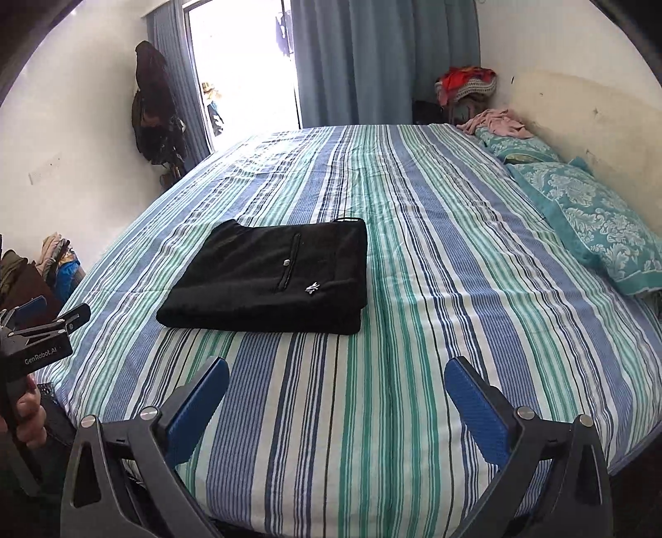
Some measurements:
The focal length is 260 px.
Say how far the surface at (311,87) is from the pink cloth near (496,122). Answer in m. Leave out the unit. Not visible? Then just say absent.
1.623
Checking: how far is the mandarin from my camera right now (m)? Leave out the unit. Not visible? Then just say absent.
absent
